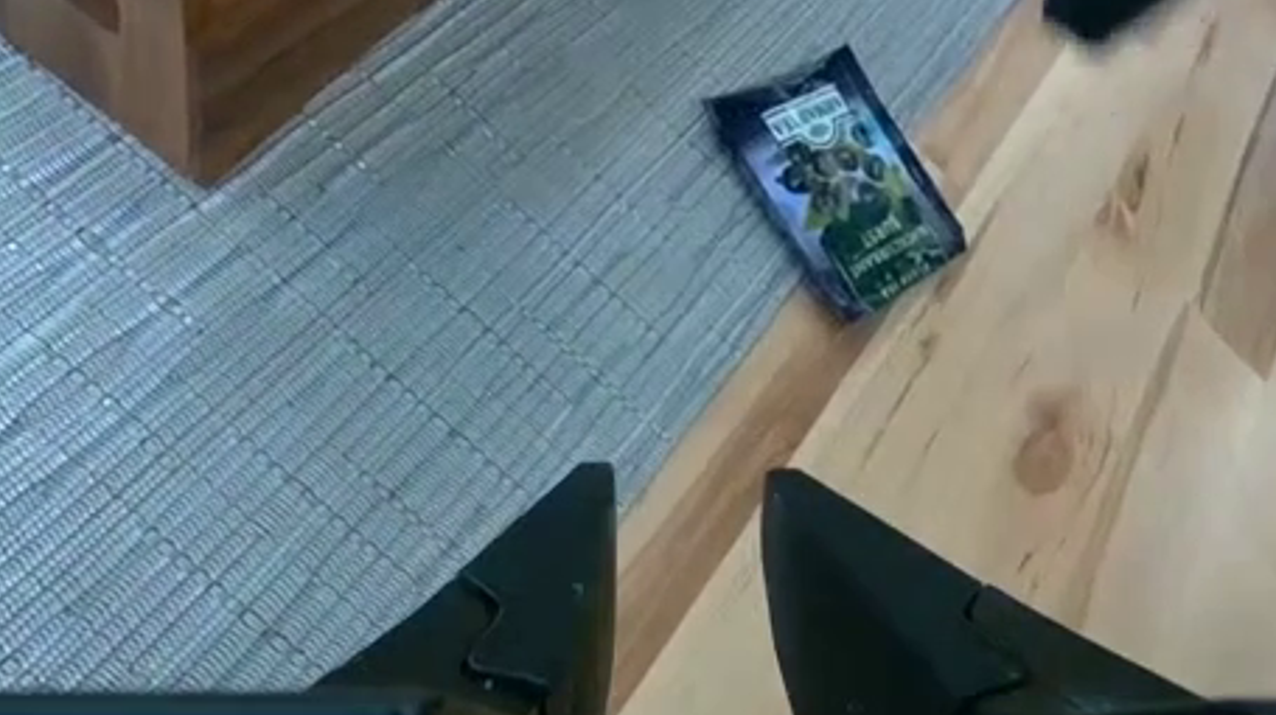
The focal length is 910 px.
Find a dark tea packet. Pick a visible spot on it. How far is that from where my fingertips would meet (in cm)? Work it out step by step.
Where the fingertips would meet: pixel (708, 515), depth ≈ 11.0 cm
Dark tea packet: pixel (806, 127), depth ≈ 27.2 cm
Forward = object depth - fingertip depth = 27.2 - 11.0 = 16.2 cm
Right of the fingertips ≈ 4.4 cm
Down from the fingertips ≈ -8.8 cm
Distance = sqrt(forward^2 + right^2 + down^2) = sqrt(16.2^2 + 4.4^2 + (-8.8)^2) = 19.0 cm
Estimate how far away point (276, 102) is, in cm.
20.1
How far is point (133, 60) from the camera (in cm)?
16.9
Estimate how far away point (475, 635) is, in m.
0.065
